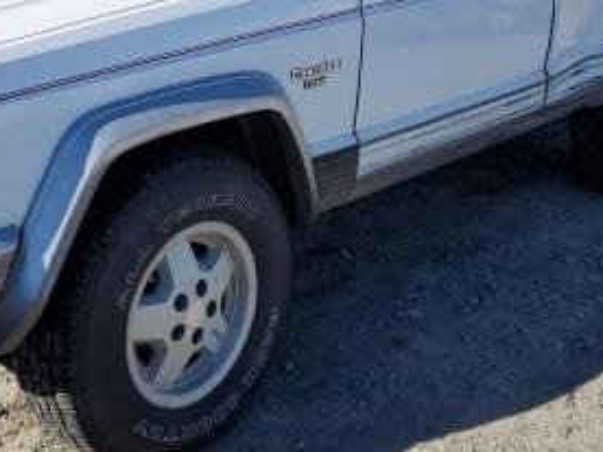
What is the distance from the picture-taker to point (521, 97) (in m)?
4.25

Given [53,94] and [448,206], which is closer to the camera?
[53,94]

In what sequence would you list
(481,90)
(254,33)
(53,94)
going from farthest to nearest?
(481,90), (254,33), (53,94)

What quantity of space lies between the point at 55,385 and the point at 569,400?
1.75 metres

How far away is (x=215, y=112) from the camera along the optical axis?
2862 mm

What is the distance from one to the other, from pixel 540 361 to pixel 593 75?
1.46 meters

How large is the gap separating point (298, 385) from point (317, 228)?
4.26ft

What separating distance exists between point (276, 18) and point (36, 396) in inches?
48.5

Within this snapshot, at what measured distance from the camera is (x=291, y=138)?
317 centimetres

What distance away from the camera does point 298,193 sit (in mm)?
3312

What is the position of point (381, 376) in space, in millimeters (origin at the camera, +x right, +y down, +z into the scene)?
(264, 500, 3701)

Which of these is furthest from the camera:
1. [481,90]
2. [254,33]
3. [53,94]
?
[481,90]

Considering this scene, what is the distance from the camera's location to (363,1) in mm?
3320

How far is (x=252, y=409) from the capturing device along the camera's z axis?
346cm

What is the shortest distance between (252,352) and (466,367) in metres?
0.88

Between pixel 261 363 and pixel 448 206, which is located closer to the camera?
pixel 261 363

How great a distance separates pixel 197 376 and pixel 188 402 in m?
0.10

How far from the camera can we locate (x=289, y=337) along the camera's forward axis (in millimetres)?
3893

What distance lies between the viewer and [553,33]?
433 cm

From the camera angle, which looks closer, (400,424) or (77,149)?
(77,149)

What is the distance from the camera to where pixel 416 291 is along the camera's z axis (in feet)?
14.1

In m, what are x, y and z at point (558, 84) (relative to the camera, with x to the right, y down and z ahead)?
(1.05, -0.59, 4.47)

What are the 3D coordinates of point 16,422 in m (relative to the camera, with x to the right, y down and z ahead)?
(-0.87, 0.60, 3.30)
